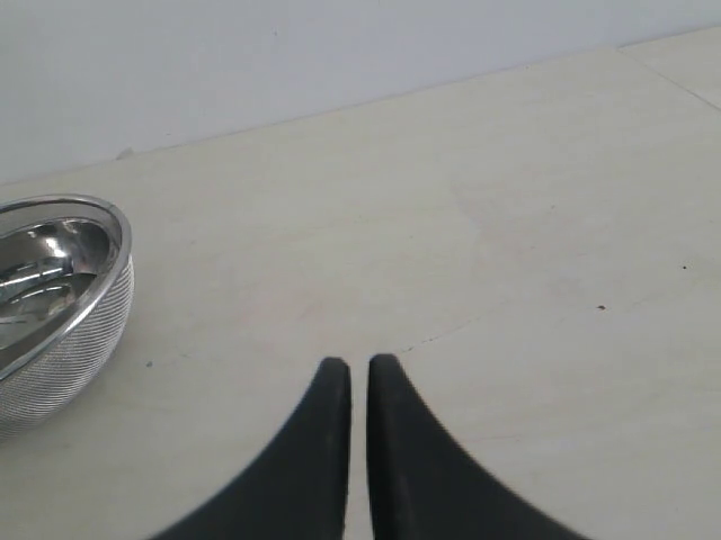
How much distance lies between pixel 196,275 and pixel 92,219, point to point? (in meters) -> About 0.09 m
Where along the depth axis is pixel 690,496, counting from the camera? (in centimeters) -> About 24 cm
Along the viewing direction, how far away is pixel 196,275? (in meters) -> About 0.45 m
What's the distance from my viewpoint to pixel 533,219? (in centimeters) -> About 42 cm
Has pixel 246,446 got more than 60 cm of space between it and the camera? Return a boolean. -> False
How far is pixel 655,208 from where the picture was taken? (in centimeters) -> About 41 cm
